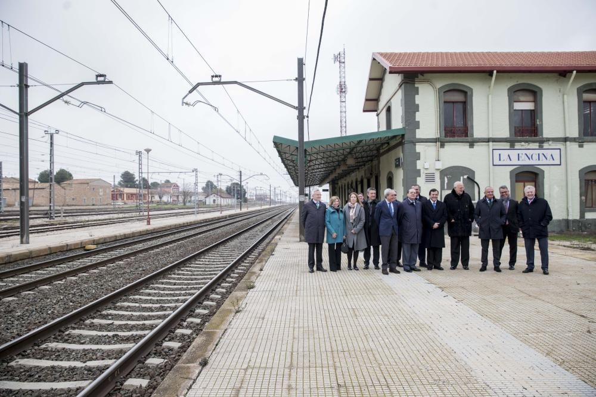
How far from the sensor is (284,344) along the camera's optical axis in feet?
12.8

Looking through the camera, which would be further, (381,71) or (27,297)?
(381,71)

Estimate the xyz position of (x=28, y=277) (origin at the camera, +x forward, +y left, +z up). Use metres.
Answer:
(7.90, 5.55, -1.63)

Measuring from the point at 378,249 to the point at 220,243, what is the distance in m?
7.06

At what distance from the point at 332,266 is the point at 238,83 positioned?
25.4ft

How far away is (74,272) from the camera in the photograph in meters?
8.19

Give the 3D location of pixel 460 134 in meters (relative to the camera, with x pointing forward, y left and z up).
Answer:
(15.66, -6.62, 2.62)

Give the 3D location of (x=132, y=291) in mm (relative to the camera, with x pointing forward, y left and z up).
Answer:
(6484, 2802, -1579)

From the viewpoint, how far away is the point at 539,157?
15594 millimetres

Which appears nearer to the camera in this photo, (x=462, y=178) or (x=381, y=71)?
(x=462, y=178)

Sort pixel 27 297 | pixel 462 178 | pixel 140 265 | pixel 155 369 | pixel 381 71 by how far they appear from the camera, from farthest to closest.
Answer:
pixel 381 71 > pixel 462 178 > pixel 140 265 > pixel 27 297 > pixel 155 369

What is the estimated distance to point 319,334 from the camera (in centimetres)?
415

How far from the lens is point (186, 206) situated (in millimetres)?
78062

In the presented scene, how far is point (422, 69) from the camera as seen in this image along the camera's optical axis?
14820mm

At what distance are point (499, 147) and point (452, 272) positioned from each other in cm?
997

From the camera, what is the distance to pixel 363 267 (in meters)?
8.46

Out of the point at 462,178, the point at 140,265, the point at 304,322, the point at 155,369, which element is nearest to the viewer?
the point at 155,369

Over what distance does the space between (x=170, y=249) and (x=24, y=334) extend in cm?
817

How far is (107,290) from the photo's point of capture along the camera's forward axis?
21.9 ft

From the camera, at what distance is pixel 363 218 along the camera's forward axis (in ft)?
26.2

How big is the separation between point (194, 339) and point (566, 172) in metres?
16.7

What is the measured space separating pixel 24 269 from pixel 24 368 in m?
6.12

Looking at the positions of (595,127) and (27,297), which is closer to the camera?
(27,297)
